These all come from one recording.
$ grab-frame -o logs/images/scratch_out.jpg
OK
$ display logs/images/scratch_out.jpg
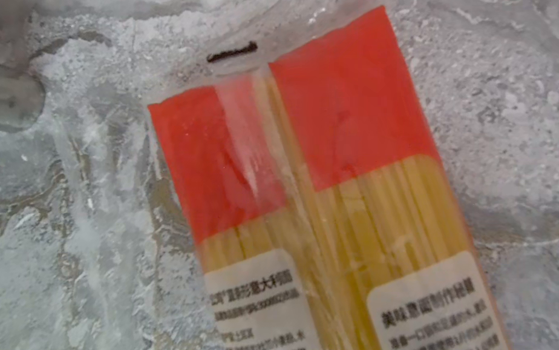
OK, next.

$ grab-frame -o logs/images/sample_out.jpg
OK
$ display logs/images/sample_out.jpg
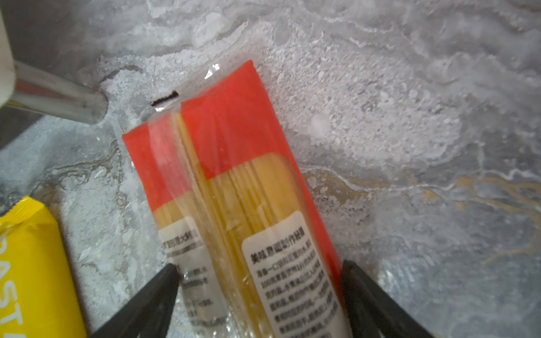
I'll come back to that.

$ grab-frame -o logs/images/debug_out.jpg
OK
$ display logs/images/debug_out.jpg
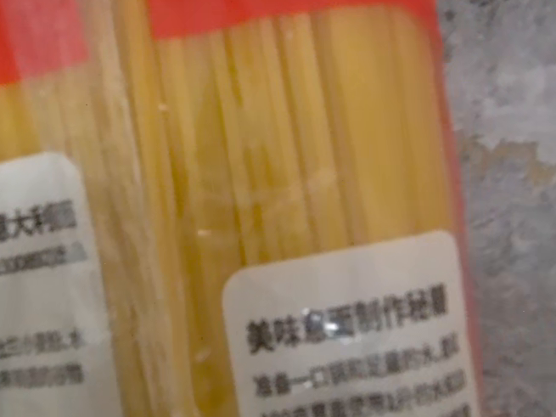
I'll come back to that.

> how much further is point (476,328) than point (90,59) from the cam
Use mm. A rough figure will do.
30 millimetres
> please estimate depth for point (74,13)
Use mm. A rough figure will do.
74 millimetres
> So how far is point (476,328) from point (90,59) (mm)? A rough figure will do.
76 millimetres
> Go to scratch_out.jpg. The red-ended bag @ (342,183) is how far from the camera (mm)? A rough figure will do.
120 millimetres
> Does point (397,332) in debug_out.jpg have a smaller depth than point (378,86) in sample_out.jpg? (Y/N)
Y
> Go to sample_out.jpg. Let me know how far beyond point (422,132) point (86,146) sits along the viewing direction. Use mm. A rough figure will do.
54 millimetres
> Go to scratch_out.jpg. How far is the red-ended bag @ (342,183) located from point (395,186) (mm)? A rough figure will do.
16 millimetres
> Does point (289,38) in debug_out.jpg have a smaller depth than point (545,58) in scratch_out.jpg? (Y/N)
Y
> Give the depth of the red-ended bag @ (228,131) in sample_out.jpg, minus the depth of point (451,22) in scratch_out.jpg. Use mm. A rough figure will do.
-56 millimetres
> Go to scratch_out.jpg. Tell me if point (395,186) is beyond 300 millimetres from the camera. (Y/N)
N
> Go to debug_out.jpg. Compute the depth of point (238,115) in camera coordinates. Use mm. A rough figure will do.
72 millimetres
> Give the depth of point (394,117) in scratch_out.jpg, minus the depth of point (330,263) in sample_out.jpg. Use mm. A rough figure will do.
26 millimetres
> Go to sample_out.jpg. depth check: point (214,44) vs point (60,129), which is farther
point (60,129)
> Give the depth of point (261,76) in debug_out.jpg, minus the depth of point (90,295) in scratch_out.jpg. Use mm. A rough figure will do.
-98 millimetres
